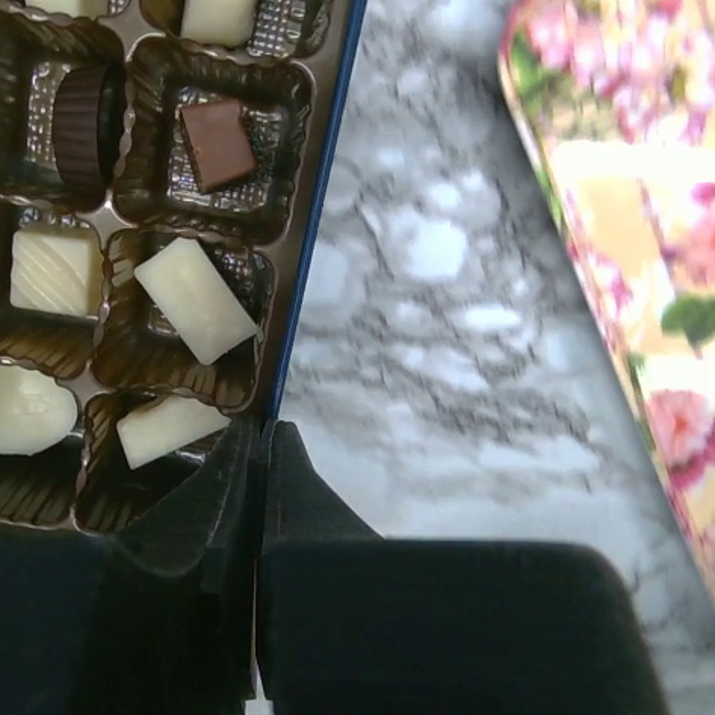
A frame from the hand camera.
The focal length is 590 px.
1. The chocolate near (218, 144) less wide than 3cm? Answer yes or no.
Yes.
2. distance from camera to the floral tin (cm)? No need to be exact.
19cm.
